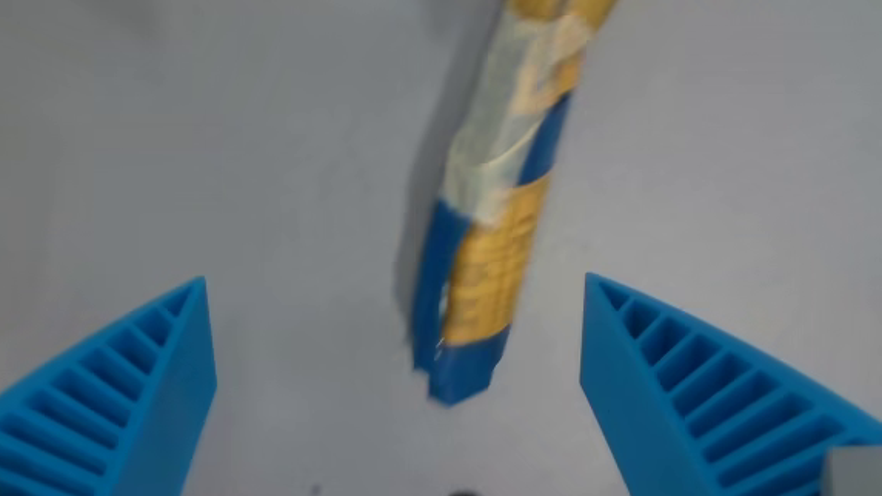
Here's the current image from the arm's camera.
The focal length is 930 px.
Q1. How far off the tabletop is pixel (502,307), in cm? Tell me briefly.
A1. Its height is 2.9 cm.

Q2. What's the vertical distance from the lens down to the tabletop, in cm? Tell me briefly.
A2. The camera is at 28.9 cm.

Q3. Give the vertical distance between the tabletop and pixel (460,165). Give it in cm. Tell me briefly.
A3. It's 2.6 cm up.

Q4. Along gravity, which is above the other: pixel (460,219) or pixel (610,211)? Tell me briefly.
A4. It's pixel (460,219).

